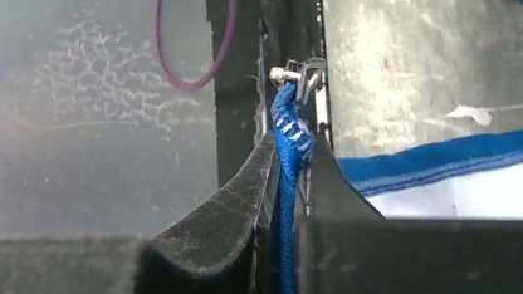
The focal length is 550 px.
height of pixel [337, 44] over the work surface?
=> Measured up from the work surface, pixel [337, 44] is at 0.0 in.
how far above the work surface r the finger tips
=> The tool tip's height over the work surface is 12.0 in.
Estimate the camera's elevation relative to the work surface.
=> The camera is 17.3 in above the work surface.
